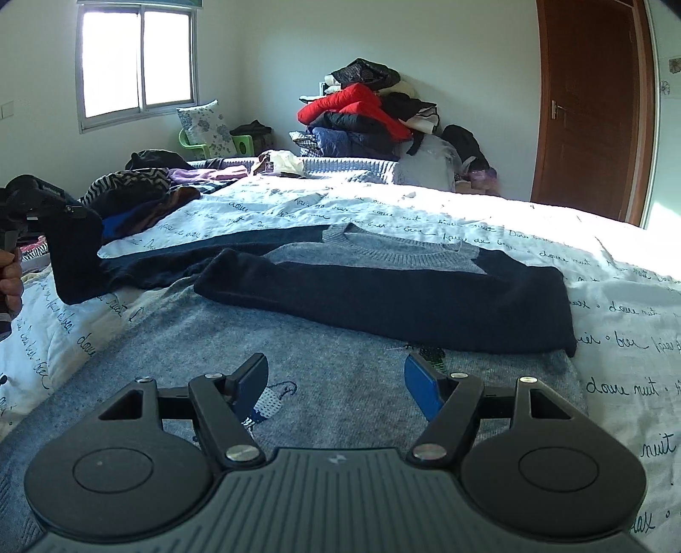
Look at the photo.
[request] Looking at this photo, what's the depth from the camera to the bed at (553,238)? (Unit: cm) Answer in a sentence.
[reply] From where the picture was taken, the bed at (553,238) is about 44.6 centimetres away.
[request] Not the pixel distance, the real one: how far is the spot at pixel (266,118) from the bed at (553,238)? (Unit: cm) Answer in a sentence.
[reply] As the crow flies, the spot at pixel (266,118) to the bed at (553,238) is 278.6 centimetres.
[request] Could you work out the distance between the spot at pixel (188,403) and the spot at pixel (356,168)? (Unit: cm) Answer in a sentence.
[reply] As the crow flies, the spot at pixel (188,403) to the spot at pixel (356,168) is 106.4 centimetres.
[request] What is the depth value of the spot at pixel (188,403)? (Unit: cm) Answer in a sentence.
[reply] Relative to the camera, the spot at pixel (188,403) sits at a depth of 8.0 centimetres.
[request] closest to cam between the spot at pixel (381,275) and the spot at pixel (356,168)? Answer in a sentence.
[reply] In this photo, of the spot at pixel (381,275) and the spot at pixel (356,168), the one closer to the camera is the spot at pixel (381,275).
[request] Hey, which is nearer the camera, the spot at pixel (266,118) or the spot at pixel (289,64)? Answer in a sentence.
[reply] Out of the spot at pixel (266,118) and the spot at pixel (289,64), closest to the camera is the spot at pixel (289,64).
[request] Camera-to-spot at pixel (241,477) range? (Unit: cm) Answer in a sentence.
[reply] In this image, the depth of the spot at pixel (241,477) is roughly 4.7 centimetres.
